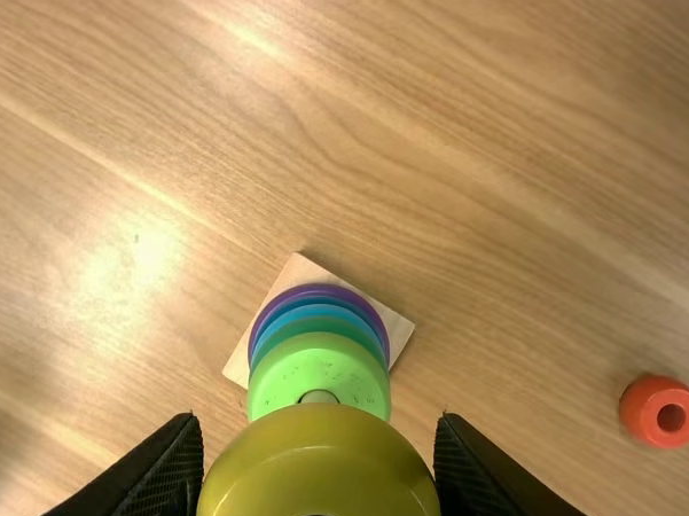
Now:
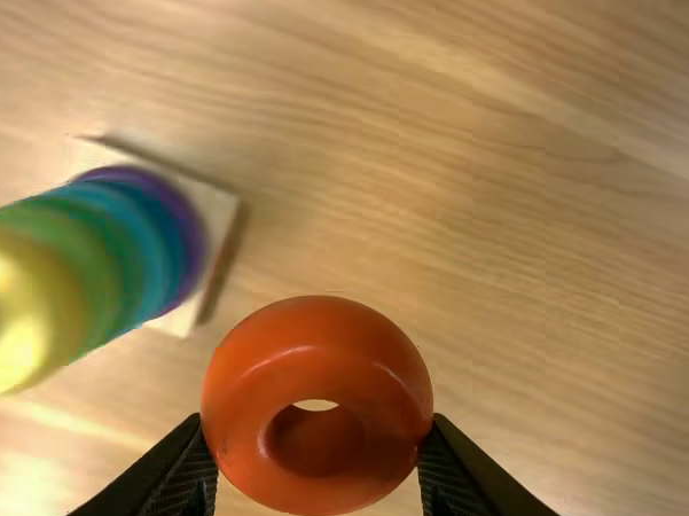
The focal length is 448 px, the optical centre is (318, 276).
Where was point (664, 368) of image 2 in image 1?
out of view
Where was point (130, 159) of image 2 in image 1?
[333, 276]
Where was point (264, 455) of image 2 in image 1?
moved
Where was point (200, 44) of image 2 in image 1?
[406, 195]
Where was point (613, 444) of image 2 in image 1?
out of view
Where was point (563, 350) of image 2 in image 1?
[671, 514]
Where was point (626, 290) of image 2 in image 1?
out of view
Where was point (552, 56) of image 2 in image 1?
[685, 257]
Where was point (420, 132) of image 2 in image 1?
[570, 297]
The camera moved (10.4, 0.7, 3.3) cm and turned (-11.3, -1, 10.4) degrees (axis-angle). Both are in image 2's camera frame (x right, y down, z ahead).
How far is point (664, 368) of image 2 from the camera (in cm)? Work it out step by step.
In image 1: out of view, so can't triangulate
Depth ≈ 27.6 cm
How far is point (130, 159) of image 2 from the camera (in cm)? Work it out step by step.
In image 1: (333, 276)
Lens distortion: small
Without the rotation = (333, 276) rotated by (11.3, 1, -10.4) degrees = (333, 183)
Shift in x = 333 − 130 = 203 px
Pixels from centre = 333 − 318 = 15 px
Depth = (focal length × move right − pixels from centre × move ahead) ÷ shift = (448 × 10.4 − 15 × 3.3) ÷ 203 = (4659.2 − 49.5) ÷ 203 = 4609.7 ÷ 203 = 22.7 cm
